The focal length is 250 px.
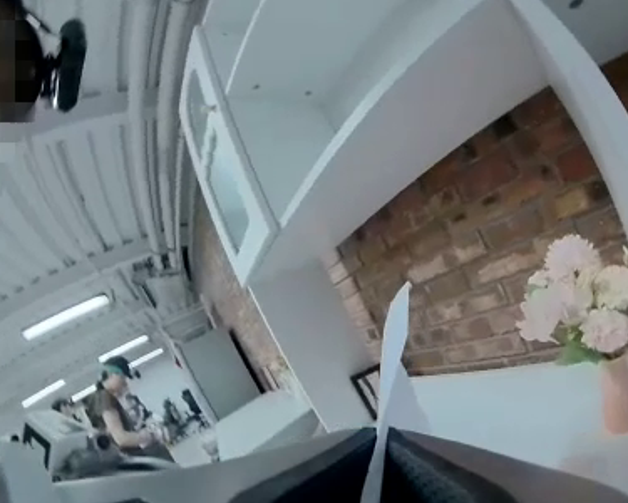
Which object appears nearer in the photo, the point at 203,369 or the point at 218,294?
the point at 203,369

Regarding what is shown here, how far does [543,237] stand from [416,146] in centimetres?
28.1

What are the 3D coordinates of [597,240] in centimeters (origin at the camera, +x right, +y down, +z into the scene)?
(45.1, -4.8, 26.0)

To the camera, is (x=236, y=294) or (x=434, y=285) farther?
(x=236, y=294)

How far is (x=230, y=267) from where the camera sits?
1977 millimetres

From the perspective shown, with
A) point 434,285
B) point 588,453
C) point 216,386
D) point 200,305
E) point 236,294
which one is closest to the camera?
point 588,453

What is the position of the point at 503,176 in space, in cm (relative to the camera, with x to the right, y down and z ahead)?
(33.3, -15.5, 38.6)

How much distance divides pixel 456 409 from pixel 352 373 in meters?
0.317

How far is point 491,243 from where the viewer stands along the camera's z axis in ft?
1.400

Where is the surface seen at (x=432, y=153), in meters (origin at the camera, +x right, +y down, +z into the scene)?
(0.186, -0.170, 0.387)

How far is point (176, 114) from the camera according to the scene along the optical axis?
1.544 metres

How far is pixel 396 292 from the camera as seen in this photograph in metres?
0.669

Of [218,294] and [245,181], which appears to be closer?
[245,181]

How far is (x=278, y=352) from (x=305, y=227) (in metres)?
1.414

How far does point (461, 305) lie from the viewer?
507mm

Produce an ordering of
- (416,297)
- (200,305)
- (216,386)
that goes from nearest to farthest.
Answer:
(416,297)
(216,386)
(200,305)

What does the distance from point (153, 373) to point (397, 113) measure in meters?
5.945

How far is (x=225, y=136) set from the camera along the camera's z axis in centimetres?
50.7

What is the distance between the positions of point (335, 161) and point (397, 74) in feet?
0.417

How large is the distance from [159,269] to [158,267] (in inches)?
1.87

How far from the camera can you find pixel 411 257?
0.602 metres

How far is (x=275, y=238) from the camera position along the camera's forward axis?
47.2cm

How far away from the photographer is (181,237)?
2.855 meters
